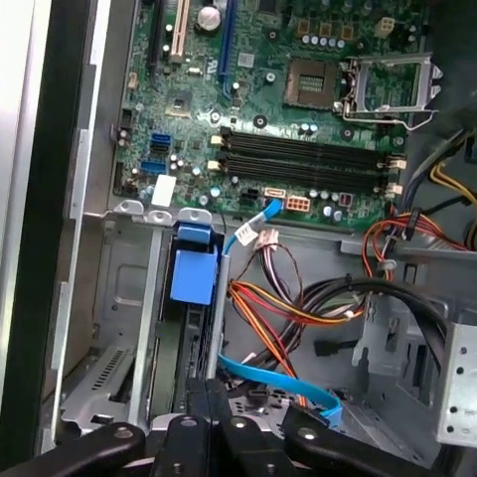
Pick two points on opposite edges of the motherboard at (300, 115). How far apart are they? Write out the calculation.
Real span ≈ 24.0 cm
Edges: (120, 115), (408, 115)
Span in the image = 408 − 120 = 288 px
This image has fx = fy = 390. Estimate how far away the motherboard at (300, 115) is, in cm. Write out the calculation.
Depth = focal length × real span / span in the image = 390 × 24.0 / 288 = 32.5 cm
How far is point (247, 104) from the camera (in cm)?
33.7
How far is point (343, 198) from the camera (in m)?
0.331
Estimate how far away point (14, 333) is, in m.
0.190
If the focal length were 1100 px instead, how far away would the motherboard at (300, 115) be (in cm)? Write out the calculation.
Depth = focal length × real span / span in the image = 1100 × 24.0 / 288 = 91.7 cm
